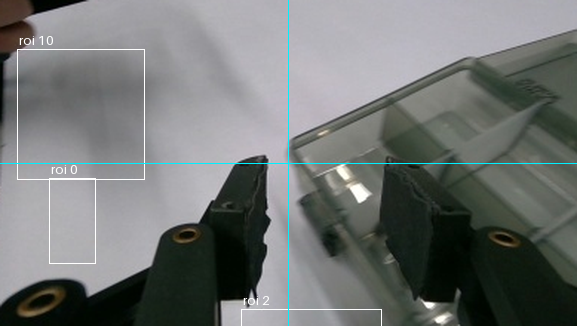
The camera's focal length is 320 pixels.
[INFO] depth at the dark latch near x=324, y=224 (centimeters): 14.8
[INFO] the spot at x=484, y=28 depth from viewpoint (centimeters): 28.3
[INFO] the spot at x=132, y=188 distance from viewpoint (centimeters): 21.4
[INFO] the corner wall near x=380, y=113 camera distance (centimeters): 18.9
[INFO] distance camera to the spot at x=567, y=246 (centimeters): 16.3
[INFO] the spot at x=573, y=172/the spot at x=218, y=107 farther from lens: spot at x=218, y=107
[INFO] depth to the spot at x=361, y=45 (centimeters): 28.5
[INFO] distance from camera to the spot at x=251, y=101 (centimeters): 25.4
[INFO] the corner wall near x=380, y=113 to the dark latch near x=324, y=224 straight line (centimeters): 8.0
